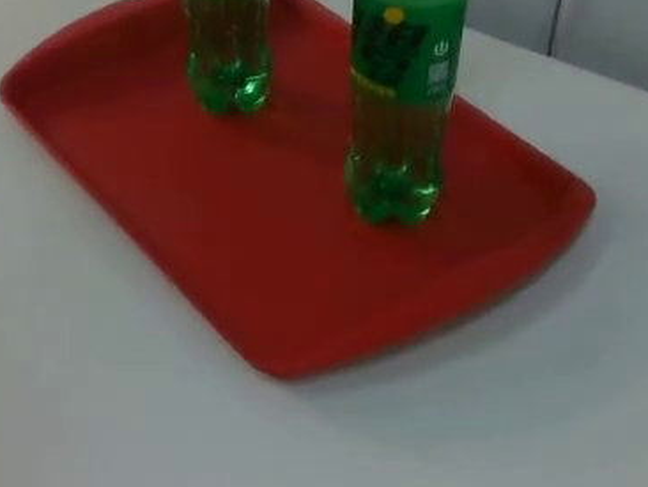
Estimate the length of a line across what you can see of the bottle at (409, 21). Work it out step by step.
True size ~ 5.9 cm
Opposite edges: (353, 18), (462, 25)
Size in the image = sqrt((462 - 353)**2 + (25 - 18)**2) = 109 px
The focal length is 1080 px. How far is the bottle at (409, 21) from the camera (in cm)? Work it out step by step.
Depth = focal length * true size / size in the image = 1080 * 5.9 / 109 = 58.5 cm
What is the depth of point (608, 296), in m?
0.621
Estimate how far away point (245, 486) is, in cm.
52.6
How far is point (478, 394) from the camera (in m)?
0.567
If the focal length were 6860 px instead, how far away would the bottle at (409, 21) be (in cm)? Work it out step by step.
Depth = focal length * true size / size in the image = 6860 * 5.9 / 109 = 371.3 cm
